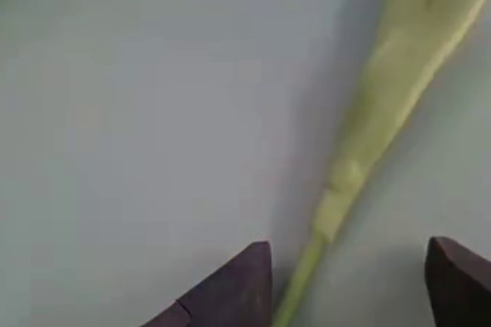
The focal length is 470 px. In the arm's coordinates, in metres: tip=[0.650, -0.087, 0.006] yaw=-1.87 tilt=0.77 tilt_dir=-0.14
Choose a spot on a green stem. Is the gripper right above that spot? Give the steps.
Green stem: at (337, 196)
Going straight down, the gripper lands at: (362, 261)
Gap right in the picture: about -0.004 m
Gap up in the picture: about 0.012 m
Picture right, in the arm's axes = (cos(yaw), sin(yaw)) = (cos(-1.87), sin(-1.87)) = (-0.295, -0.956)
Picture up, in the arm's axes = (-sin(yaw), cos(yaw)) = (0.956, -0.295)
Move = gap right * picture right + gap up * picture up = -0.004 * (-0.295, -0.956) + 0.012 * (0.956, -0.295) = (0.013, 0.000) m
Goal = tip + move = (0.650, -0.087) + (0.013, 0.000) = (0.663, -0.087) m
Distance to move = sqrt(0.013^2 + 0.000^2) = 0.013 m
Lined up (within 0.02 m)? 0.013 < 0.02, so yes
